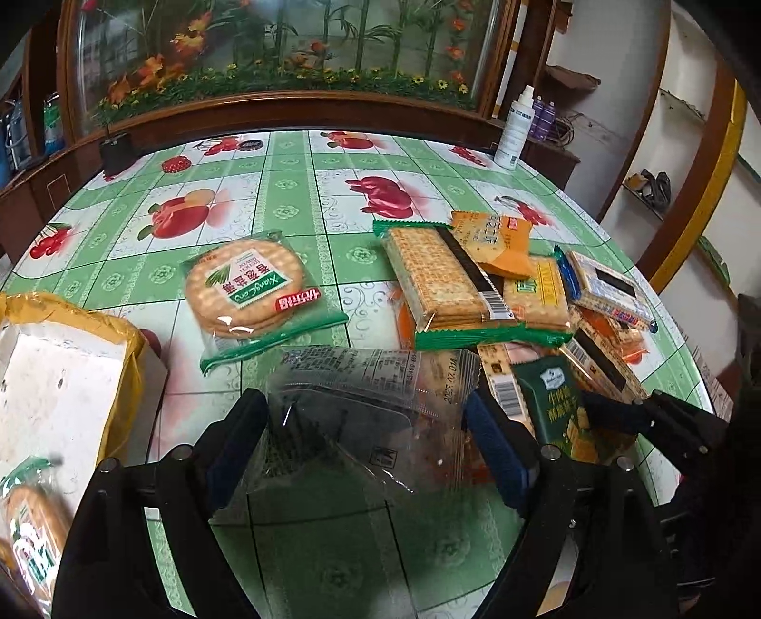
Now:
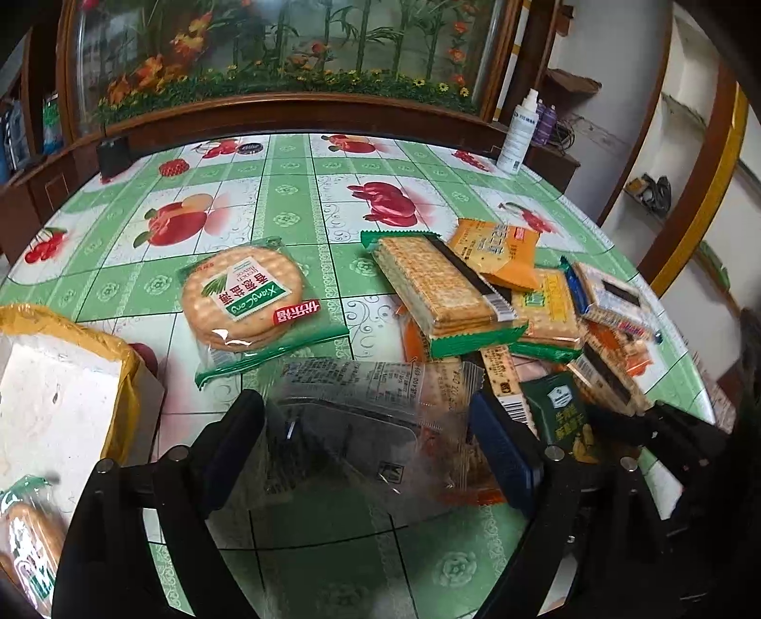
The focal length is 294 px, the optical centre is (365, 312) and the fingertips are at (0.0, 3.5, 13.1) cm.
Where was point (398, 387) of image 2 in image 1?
[393, 373]
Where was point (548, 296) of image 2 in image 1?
[540, 282]
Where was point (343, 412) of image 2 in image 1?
[338, 397]
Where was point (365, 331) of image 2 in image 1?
[360, 315]
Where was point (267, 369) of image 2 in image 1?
[268, 356]
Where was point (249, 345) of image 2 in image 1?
[252, 332]
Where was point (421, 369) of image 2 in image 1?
[417, 356]
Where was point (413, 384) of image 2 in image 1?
[409, 371]
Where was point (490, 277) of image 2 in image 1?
[485, 266]
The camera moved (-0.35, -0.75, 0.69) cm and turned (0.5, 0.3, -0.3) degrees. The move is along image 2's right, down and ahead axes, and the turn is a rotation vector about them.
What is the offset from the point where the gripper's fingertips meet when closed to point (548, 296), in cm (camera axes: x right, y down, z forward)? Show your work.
In image 1: (540, 282)
Lens distortion: too large to triangulate
Depth by eye ≈ 17.4 cm
Right of the camera ≈ 12.6 cm
Down from the camera ≈ -1.1 cm
From the fingertips = (right, down, depth) − fingertips = (12.6, -1.1, 17.4) − (0.0, 3.5, 13.1) = (12.6, -4.6, 4.3) cm
Between the fingers? no
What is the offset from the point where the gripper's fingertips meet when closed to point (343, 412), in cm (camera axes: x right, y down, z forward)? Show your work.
In image 1: (338, 397)
Lens distortion: too large to triangulate
Depth by eye ≈ 11.5 cm
Right of the camera ≈ -0.9 cm
Down from the camera ≈ 4.1 cm
From the fingertips = (right, down, depth) − fingertips = (-0.9, 4.1, 11.5) − (0.0, 3.5, 13.1) = (-0.9, 0.6, -1.6) cm
Between the fingers? yes
